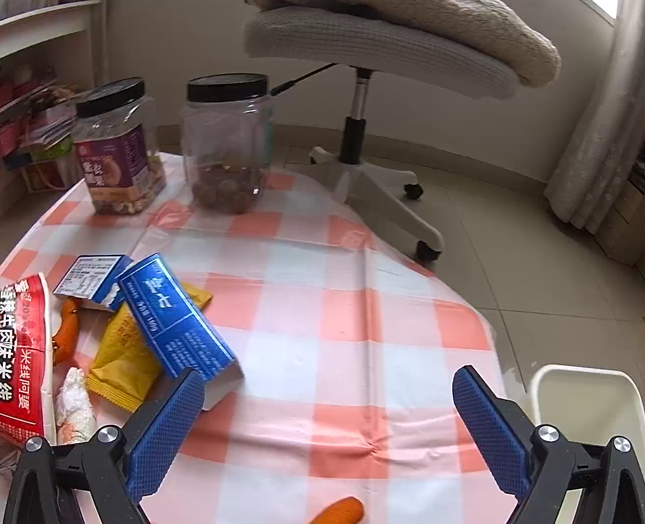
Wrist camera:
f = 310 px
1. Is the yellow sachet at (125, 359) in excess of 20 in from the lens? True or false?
False
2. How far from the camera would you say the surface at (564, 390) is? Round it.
Looking through the camera, the surface at (564, 390) is about 0.24 m away.
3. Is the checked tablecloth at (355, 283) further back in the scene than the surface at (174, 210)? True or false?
False
